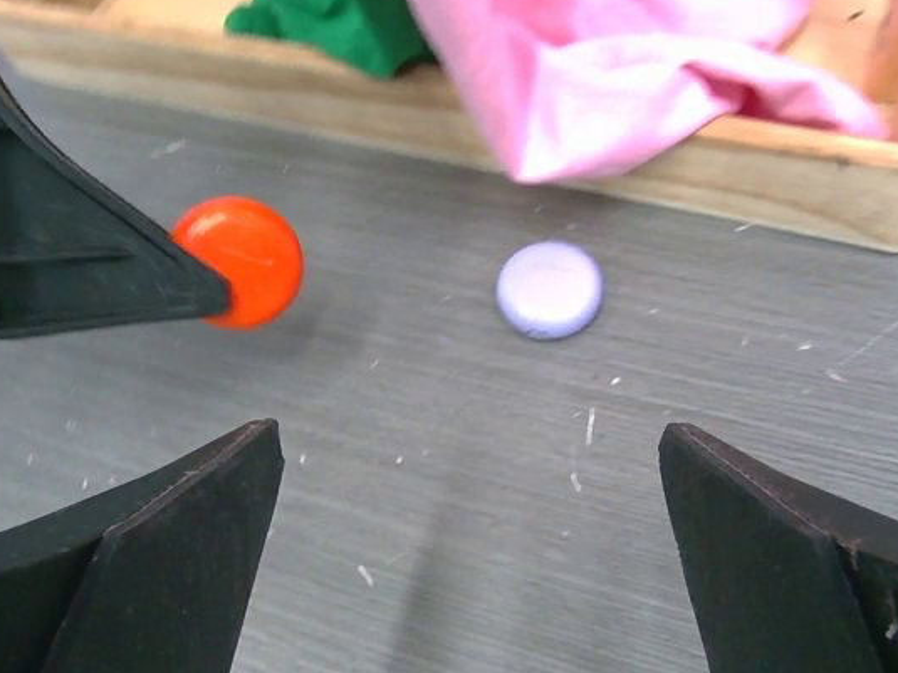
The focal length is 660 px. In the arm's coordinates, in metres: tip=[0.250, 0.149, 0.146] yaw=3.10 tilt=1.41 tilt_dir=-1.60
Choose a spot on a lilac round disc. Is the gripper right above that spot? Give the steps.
Lilac round disc: pixel (551, 282)
Spot straight below the gripper: (511, 572)
Offset right in the image: about 0.024 m
Offset up in the image: about 0.123 m
Image right, in the arm's axes = (cos(yaw), sin(yaw)) = (cos(3.10), sin(3.10)) = (-0.999, 0.042)
Image up, in the arm's axes = (-sin(yaw), cos(yaw)) = (-0.042, -0.999)
Move = offset right * image right + offset up * image up = 0.024 * (-0.999, 0.042) + 0.123 * (-0.042, -0.999) = (-0.029, -0.122) m
Goal = tip + move = (0.250, 0.149) + (-0.029, -0.122) = (0.221, 0.027) m
Length of the move = sqrt((-0.029)^2 + (-0.122)^2) = 0.125 m
Lined up (within 0.02 m)? 0.125 >= 0.02, so no
